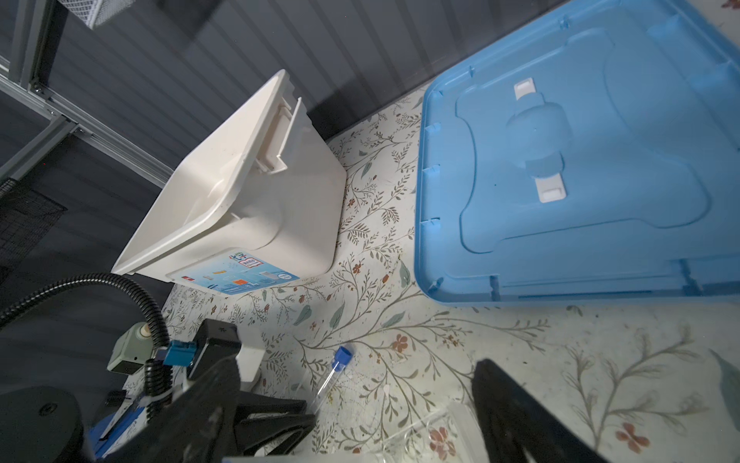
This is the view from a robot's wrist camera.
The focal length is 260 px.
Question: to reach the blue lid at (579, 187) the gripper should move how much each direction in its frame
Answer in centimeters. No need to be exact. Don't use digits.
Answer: nineteen centimetres to the right; two centimetres up; fourteen centimetres forward

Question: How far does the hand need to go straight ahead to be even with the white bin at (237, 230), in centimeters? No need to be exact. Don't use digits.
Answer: seventeen centimetres

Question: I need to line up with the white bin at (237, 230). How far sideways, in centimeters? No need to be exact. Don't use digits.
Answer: twelve centimetres to the left

